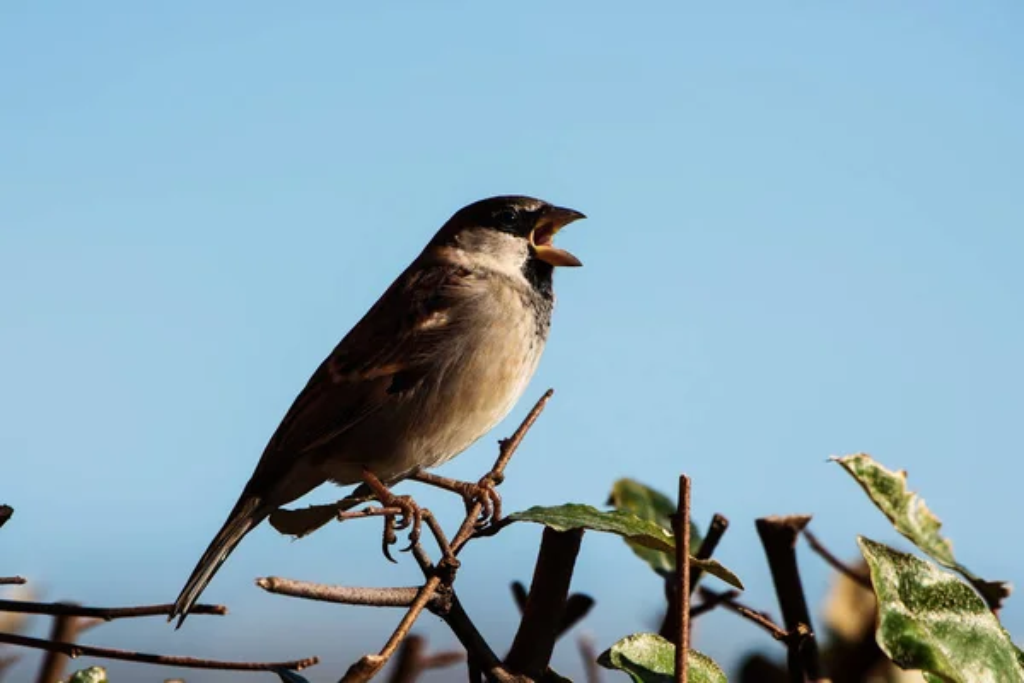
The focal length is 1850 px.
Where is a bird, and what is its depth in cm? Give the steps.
Position in the image: (415, 369)
Endpoints: (169, 615), (572, 209)
Apparent span = sqrt((572 - 169)^2 + (615 - 209)^2) = 572 px
Actual span: about 14.5 cm
Depth = focal length * actual span / apparent span = 1850 * 14.5 / 572 = 46.9 cm
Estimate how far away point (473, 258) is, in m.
0.509
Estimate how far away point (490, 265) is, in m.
0.503
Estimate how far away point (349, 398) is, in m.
0.463
